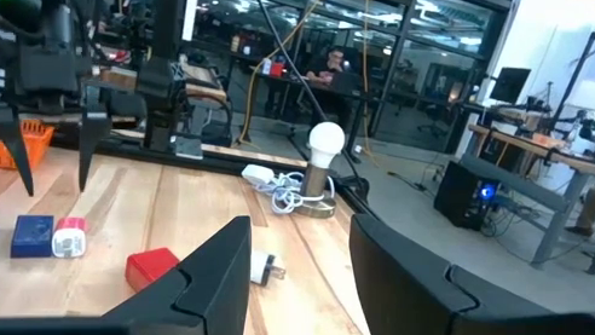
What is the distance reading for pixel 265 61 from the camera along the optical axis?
3709 millimetres

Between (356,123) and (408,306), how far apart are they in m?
4.174

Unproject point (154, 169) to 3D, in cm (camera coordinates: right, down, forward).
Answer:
(-25.4, 0.4, 68.4)

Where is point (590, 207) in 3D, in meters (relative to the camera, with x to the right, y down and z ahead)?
(2.186, 0.299, 3.054)

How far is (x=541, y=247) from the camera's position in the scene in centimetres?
276.3

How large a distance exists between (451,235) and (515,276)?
0.532 meters

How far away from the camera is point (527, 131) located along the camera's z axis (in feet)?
10.289

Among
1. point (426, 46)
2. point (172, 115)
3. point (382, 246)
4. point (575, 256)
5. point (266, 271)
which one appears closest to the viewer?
point (382, 246)

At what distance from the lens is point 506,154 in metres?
3.496

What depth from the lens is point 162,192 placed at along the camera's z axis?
0.604 metres

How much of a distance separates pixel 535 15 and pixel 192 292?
519.1cm

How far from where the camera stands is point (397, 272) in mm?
78

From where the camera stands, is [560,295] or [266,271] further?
[560,295]

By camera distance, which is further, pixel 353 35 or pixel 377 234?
pixel 353 35

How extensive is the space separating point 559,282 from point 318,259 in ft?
8.976

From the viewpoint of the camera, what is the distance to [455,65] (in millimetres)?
4555

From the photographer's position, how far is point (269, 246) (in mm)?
526

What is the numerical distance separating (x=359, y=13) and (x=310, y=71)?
2.518 feet

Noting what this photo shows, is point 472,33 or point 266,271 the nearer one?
point 266,271

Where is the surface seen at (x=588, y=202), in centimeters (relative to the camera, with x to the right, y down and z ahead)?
(216.4, 26.3, 304.8)

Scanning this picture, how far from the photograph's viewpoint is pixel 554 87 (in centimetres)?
439.6

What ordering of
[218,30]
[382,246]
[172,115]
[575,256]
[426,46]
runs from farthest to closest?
[426,46] → [218,30] → [575,256] → [172,115] → [382,246]

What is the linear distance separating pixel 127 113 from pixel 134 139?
0.344 meters
